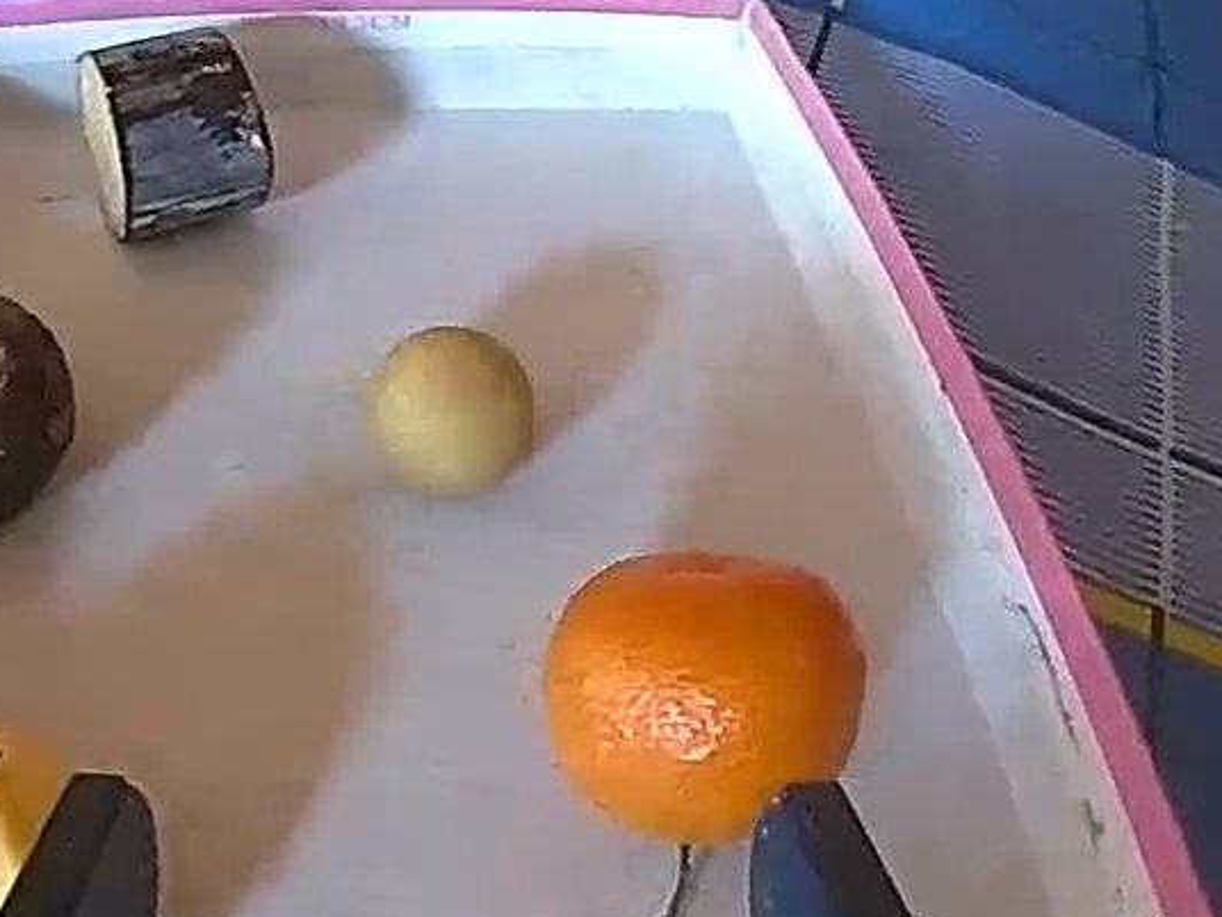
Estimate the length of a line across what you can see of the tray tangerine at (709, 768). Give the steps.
Actual size ≈ 3.5 cm
Endpoints: (590, 806), (859, 721)
Size in pixels = √((859 - 590)² + (806 - 721)²) = 282 px
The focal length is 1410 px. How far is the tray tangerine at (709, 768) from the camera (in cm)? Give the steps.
Depth = focal length × actual size / size in pixels = 1410 × 3.5 / 282 = 17.5 cm
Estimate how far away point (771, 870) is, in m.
0.109
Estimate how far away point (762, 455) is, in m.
0.234
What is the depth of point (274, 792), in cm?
18.6
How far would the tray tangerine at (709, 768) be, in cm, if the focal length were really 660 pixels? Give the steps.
Depth = focal length × actual size / size in pixels = 660 × 3.5 / 282 = 8.2 cm
